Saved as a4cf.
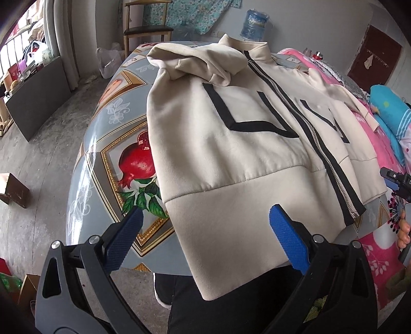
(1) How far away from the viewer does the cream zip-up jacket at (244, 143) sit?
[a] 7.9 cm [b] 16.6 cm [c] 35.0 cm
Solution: b
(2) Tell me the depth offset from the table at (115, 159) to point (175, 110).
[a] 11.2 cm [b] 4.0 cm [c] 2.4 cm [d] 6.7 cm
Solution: b
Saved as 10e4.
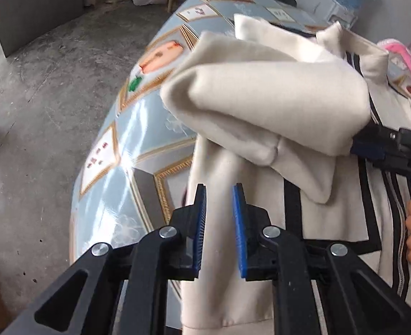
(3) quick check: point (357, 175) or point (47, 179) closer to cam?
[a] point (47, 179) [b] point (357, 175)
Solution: b
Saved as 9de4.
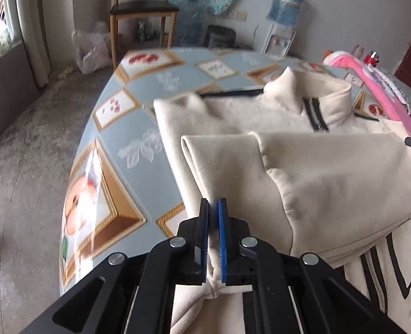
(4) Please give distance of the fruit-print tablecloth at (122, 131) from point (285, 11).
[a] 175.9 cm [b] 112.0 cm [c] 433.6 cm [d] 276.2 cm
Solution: a
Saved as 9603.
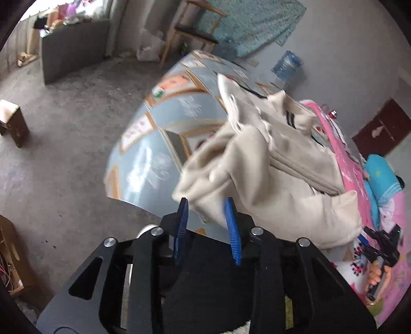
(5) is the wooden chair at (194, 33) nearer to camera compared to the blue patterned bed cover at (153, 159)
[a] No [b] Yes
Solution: a
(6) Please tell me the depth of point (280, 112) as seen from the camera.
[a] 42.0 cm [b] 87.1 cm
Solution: a
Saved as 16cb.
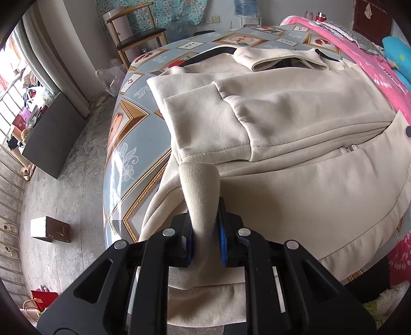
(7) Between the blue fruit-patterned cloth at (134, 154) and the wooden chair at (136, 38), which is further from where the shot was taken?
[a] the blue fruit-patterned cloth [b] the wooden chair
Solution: b
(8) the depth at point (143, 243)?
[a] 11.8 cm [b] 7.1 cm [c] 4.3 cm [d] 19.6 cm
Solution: b
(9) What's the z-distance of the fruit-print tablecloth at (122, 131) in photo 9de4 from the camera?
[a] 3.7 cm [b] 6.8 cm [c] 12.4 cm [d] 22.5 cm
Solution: d
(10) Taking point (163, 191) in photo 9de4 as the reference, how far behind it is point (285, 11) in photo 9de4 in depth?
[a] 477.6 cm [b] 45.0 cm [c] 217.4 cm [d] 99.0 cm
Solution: d
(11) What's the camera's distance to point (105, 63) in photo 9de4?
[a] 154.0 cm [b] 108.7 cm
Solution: b
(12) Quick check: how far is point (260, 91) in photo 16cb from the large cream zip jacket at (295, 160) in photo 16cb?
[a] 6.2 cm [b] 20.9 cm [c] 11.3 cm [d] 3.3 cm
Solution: c
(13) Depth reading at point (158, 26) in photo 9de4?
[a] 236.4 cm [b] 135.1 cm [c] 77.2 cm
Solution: b
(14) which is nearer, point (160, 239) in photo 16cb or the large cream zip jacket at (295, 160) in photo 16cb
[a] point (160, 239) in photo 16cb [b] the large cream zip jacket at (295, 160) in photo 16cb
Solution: a
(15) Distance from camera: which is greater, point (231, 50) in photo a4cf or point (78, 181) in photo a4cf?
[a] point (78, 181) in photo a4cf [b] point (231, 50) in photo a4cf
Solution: b
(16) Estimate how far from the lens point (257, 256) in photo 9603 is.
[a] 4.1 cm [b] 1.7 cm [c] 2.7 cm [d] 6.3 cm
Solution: d
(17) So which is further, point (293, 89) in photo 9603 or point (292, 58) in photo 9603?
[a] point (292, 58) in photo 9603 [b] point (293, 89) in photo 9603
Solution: b
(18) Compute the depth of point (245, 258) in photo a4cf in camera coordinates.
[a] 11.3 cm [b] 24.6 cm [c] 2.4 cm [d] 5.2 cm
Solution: a
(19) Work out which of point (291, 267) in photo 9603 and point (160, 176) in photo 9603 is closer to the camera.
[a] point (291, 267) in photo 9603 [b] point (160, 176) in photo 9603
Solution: a
